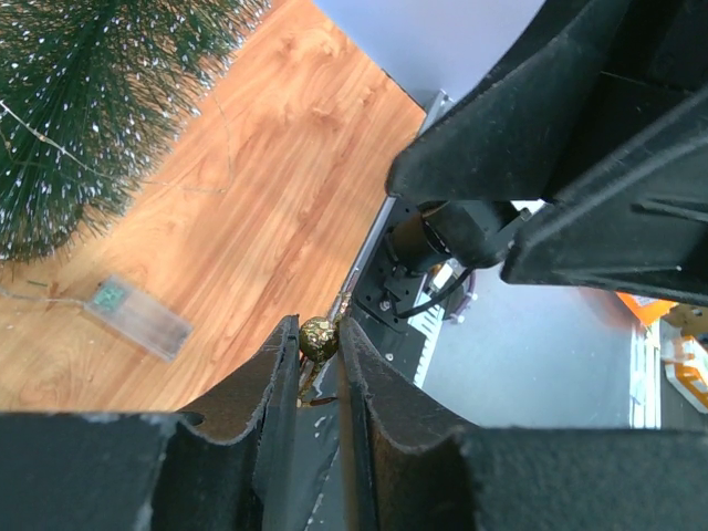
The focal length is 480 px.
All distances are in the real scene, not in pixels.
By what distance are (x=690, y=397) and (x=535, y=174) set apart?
314.4cm

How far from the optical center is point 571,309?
0.74 m

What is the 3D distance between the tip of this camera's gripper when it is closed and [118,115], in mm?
138

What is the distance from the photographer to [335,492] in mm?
413

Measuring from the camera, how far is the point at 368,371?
0.325ft

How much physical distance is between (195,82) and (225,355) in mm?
249

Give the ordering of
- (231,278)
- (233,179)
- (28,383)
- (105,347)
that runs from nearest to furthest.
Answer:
(28,383) → (105,347) → (231,278) → (233,179)

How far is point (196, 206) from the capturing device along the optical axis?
0.43 metres

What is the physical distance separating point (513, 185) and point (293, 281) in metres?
0.32

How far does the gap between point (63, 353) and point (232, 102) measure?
0.993ft

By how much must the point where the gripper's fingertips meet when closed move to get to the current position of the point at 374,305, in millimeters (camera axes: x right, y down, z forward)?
(32, 24, 360)

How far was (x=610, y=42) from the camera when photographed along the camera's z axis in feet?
0.54

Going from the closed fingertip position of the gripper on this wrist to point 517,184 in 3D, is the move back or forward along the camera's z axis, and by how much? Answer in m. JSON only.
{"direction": "forward", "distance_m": 0.029}

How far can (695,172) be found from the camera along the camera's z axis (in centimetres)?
12.4

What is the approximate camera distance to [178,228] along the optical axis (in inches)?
16.35

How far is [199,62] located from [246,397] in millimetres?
175

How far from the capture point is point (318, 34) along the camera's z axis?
62.0cm

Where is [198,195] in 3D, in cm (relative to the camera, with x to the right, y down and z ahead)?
(-14.6, -6.6, 43.8)

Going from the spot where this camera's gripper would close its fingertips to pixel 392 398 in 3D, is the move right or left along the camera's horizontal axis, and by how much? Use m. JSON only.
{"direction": "right", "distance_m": 0.018}

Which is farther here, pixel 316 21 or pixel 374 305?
pixel 316 21

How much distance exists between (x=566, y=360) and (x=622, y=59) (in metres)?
0.60

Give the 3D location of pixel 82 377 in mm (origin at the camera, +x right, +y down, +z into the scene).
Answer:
(-197, 81, 332)

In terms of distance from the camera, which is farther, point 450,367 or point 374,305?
point 450,367

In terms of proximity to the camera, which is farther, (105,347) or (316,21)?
(316,21)

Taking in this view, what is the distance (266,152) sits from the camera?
1.652 feet

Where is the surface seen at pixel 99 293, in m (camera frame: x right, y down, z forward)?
(-0.193, 0.021, 0.348)

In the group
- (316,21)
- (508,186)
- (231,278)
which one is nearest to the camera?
(508,186)
